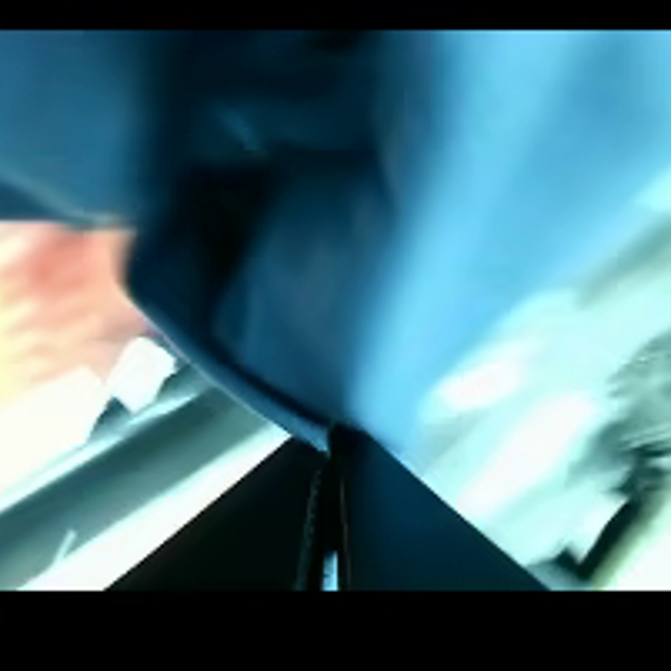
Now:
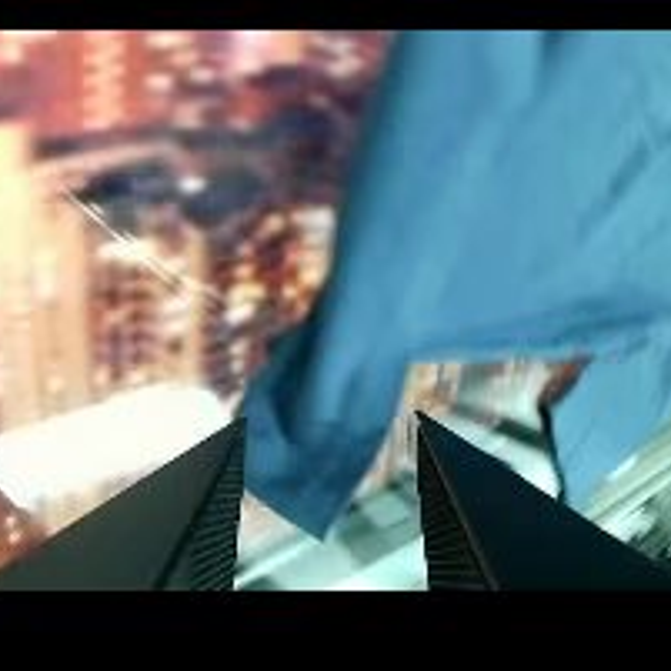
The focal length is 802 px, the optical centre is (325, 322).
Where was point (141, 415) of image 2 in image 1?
out of view
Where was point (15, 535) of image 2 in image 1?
out of view
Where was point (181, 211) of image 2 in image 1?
out of view
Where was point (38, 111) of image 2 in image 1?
out of view
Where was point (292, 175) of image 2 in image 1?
out of view
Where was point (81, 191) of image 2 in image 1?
out of view
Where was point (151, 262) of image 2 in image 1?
out of view
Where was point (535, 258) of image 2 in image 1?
out of view
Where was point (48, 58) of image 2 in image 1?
out of view
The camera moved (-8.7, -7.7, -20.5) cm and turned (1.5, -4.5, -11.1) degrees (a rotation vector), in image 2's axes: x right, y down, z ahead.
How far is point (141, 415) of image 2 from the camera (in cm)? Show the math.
Same point in image 1: out of view, so can't triangulate
Depth ≈ 27.9 cm
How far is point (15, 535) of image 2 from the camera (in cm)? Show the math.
Same point in image 1: out of view, so can't triangulate
Depth ≈ 27.2 cm
